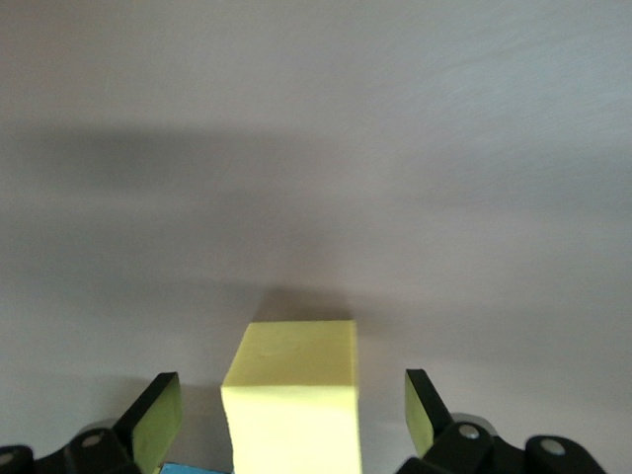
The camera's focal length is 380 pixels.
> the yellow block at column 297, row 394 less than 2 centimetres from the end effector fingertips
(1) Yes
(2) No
1
